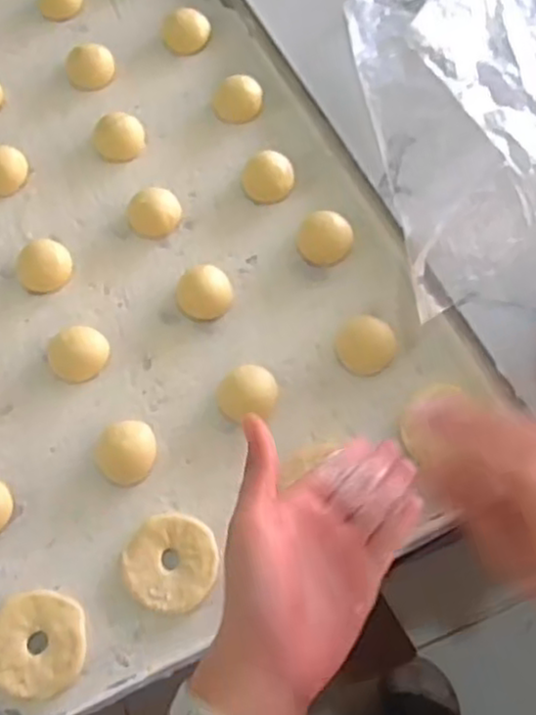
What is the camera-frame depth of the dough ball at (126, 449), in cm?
48.0
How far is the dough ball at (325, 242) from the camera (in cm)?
53.5
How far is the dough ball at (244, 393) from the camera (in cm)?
49.3
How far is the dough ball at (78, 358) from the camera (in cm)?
50.7
